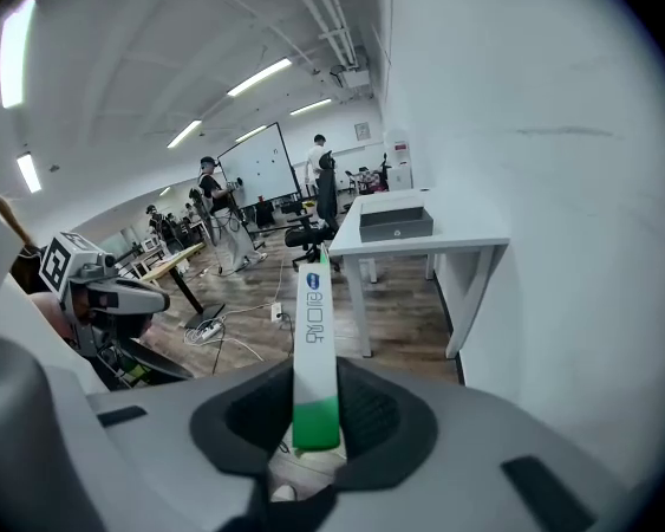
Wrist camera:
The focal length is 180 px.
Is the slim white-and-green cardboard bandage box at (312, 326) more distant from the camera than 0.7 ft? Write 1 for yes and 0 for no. 0
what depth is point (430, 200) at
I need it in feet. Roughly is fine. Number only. 3
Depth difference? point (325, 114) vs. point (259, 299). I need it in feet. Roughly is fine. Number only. 10
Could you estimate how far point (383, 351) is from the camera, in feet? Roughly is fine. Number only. 3
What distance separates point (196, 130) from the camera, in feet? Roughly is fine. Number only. 12
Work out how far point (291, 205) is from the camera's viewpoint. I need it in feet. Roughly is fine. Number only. 6
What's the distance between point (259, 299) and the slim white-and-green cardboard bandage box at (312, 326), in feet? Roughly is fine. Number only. 6
